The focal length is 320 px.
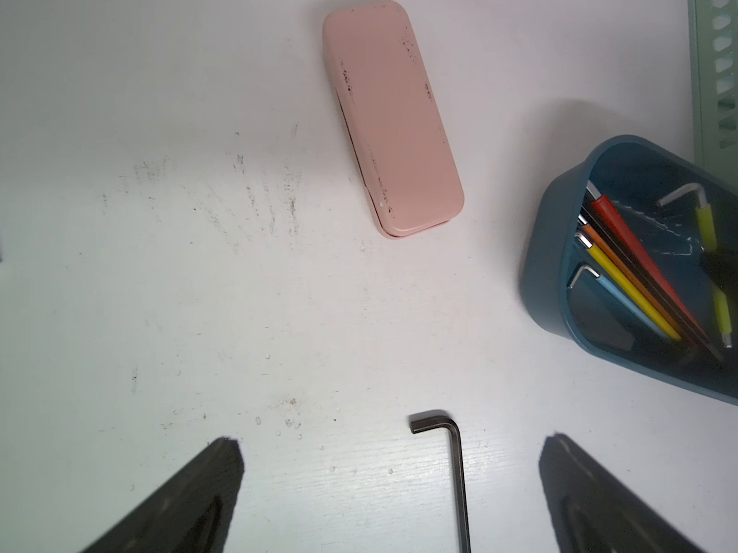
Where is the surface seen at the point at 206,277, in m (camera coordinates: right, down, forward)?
(-0.118, 0.000, 0.244)

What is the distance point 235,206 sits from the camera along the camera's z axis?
24.7cm

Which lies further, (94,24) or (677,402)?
(677,402)

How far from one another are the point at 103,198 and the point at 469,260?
278 mm

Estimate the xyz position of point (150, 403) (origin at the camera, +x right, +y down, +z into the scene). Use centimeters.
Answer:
(-15.2, 8.3, 23.8)

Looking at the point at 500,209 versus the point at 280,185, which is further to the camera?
the point at 500,209

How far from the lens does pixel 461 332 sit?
27.5cm

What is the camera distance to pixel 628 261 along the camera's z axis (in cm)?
28.1

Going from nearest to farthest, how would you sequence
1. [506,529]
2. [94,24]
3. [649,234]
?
[94,24]
[506,529]
[649,234]

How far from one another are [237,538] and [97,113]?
0.302 metres

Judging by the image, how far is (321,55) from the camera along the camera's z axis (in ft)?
0.848

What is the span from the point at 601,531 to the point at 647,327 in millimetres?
329

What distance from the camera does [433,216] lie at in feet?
0.799

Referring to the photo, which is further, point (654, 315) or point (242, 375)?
point (654, 315)

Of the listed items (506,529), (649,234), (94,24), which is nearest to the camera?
(94,24)

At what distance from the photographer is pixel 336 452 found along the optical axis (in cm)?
25.8

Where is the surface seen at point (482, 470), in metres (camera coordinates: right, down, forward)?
(0.102, 0.160, 0.277)

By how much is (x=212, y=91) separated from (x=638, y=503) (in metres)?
0.306

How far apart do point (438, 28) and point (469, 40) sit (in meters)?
0.031

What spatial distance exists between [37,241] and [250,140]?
15.1 cm

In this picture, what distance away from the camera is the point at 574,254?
0.289 meters

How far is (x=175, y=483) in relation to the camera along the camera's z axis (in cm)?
7.8

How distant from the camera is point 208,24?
246 millimetres
